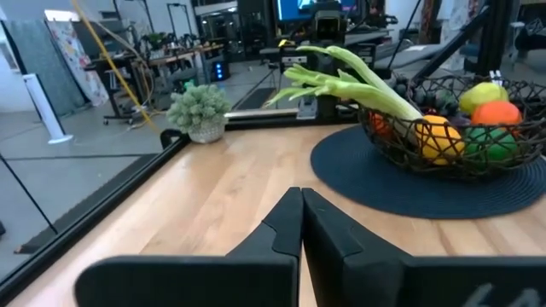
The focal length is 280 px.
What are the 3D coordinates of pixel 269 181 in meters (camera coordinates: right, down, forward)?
(-0.011, 0.045, 0.497)

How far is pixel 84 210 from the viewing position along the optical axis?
2083 millimetres

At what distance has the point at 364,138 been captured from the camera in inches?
23.91

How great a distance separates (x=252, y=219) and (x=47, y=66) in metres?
6.18

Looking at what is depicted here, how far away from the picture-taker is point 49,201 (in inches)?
90.89

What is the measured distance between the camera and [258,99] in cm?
452.3

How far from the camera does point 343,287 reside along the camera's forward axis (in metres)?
0.06

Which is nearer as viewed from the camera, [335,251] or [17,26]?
[335,251]

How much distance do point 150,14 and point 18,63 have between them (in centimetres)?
226.0

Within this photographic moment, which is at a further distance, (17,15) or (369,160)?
(17,15)

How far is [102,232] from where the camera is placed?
16.35 inches

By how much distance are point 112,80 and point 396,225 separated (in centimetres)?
516.1

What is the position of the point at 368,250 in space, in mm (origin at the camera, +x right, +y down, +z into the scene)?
(21, 21, 61)

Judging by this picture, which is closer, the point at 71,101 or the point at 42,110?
the point at 42,110

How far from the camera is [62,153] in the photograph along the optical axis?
337.9 cm

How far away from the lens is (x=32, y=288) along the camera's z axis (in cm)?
32.8

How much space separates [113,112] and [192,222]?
5.22 meters
